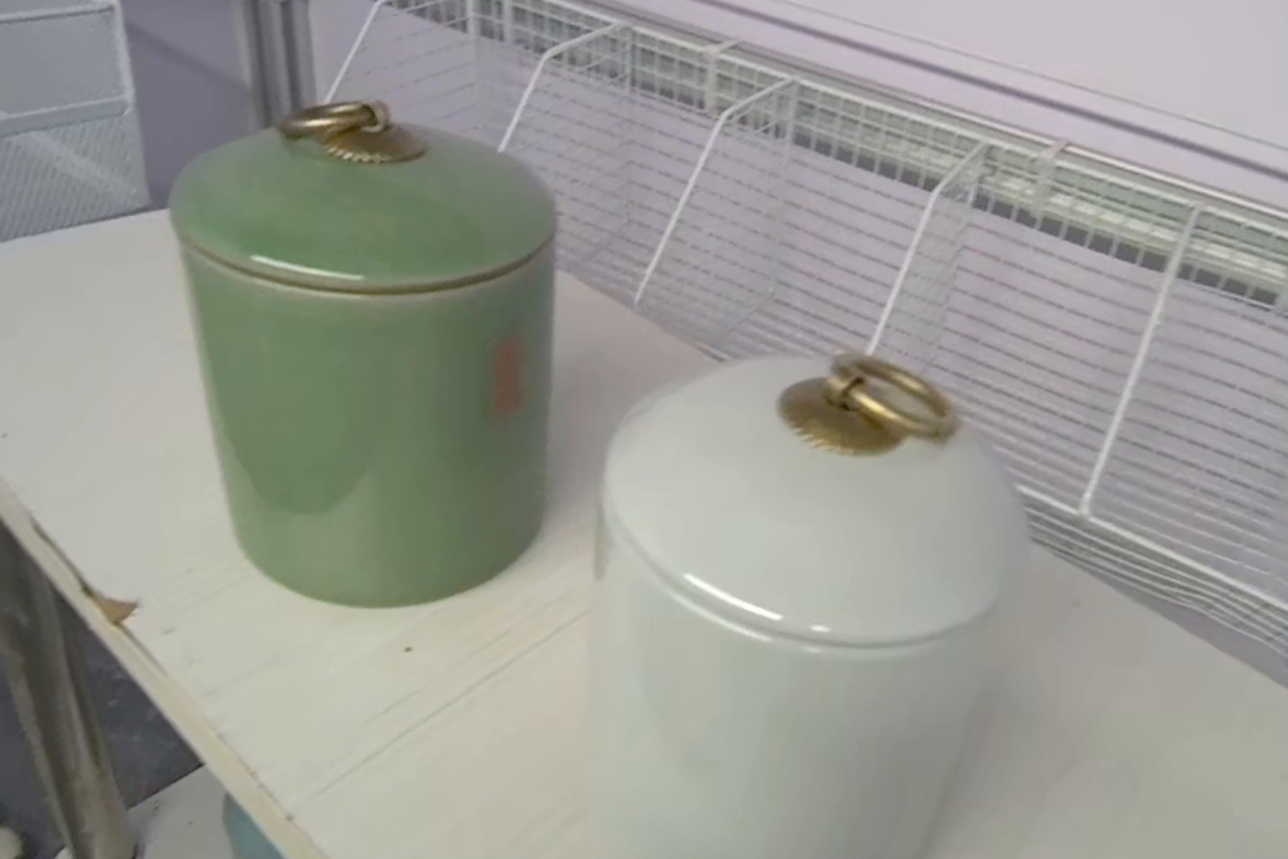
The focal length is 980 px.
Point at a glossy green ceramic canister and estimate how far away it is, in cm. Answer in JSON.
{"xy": [362, 234], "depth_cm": 19.6}
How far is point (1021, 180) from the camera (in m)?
0.488
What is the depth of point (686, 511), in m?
0.155
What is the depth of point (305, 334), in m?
0.195
